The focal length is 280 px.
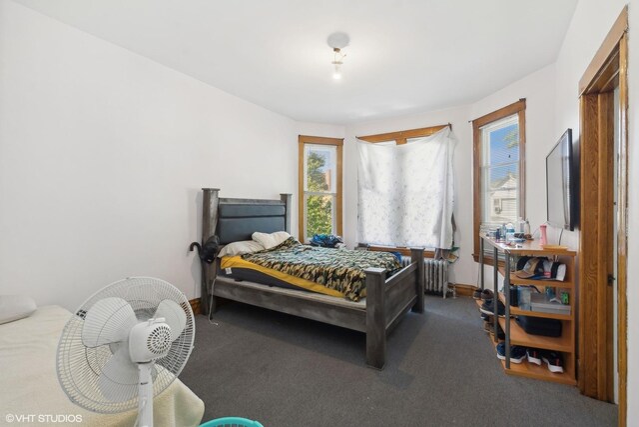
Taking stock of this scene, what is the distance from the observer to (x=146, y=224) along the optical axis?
9.17ft

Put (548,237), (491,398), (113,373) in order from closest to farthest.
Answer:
(113,373) → (491,398) → (548,237)

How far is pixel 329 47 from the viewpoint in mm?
2535

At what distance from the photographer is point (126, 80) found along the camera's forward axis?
8.64 feet

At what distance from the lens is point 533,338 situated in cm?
212

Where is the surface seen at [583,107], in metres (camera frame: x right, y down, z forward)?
(1.73, -0.69, 1.82)

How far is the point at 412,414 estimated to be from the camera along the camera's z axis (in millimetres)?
1683

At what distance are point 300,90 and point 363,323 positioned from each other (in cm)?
282

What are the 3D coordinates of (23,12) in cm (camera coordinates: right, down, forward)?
(-219, -149, 205)

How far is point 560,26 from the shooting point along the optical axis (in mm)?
2252

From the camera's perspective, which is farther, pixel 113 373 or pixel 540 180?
pixel 540 180

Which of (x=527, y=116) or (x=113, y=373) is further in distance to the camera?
(x=527, y=116)

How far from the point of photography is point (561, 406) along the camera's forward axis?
174 centimetres

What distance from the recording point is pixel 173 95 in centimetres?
302

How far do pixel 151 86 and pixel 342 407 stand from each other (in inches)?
130

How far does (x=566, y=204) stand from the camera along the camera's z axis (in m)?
1.95

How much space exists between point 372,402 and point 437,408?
40 cm

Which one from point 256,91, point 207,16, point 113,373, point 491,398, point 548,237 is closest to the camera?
point 113,373

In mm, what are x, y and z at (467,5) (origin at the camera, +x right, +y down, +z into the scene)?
(1076, -1508, 2014)

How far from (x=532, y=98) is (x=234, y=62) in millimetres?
3236

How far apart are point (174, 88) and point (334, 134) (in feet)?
8.67

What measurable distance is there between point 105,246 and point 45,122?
108 cm

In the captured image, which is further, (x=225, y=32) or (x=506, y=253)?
(x=225, y=32)
